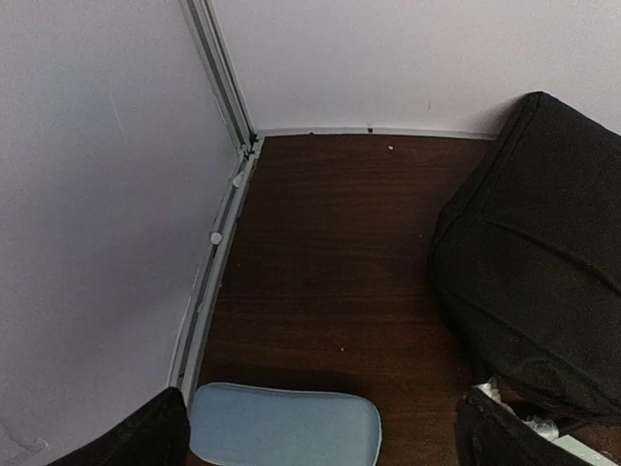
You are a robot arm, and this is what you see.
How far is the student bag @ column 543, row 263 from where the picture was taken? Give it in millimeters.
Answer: About 267 mm
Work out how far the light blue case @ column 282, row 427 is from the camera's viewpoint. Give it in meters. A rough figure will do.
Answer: About 0.25 m
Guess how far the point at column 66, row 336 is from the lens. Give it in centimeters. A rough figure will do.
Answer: About 20 cm
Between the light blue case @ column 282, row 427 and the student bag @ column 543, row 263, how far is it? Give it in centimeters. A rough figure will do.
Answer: About 29 cm
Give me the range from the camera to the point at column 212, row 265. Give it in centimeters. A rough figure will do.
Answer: About 41 cm
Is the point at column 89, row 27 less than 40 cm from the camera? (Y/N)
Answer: Y
